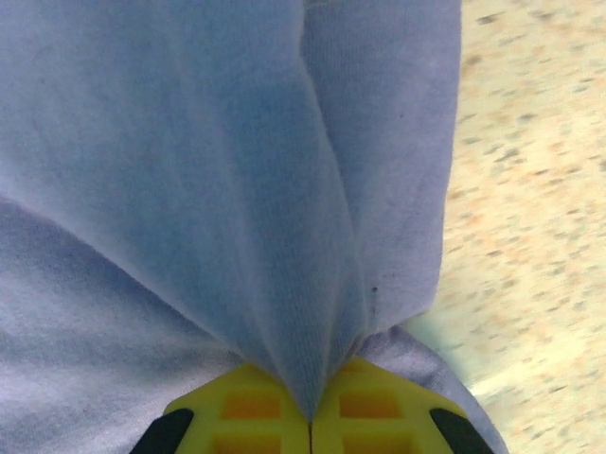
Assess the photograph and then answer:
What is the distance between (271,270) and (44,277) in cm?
5.7

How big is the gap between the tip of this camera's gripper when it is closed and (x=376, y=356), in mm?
25

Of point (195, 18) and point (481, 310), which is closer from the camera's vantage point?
point (195, 18)

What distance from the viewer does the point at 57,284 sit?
91 millimetres

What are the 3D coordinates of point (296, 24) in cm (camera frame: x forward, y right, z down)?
(9.1, -0.2, -5.1)

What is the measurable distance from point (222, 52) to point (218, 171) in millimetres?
28

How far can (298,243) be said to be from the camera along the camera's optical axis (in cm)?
8.7

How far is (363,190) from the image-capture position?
4.05 inches

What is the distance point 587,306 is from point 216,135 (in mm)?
141

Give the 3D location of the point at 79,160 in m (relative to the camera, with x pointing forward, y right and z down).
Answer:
(0.090, -0.055, -0.017)

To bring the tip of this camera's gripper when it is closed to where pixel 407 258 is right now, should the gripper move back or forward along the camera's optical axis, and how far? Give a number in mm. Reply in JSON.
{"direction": "forward", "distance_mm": 19}

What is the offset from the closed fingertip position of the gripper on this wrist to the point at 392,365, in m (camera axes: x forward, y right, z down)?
(0.017, 0.025, 0.006)

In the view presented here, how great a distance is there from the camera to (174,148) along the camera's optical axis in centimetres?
9.3

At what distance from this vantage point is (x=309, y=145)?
0.09 meters

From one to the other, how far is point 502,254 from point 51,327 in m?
0.14

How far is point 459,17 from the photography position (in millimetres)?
107

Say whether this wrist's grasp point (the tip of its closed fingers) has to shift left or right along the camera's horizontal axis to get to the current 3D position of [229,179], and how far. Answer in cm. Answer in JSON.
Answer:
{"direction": "left", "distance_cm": 2.0}

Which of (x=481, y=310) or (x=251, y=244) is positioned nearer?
(x=251, y=244)

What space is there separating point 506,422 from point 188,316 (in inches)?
4.67

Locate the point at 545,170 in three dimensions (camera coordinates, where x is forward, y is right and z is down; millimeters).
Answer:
(125, 82, -20)

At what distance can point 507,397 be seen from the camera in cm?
13.1

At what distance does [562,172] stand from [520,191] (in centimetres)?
1.7

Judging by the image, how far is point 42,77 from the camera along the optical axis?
8.7cm

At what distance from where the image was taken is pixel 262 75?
0.09 metres
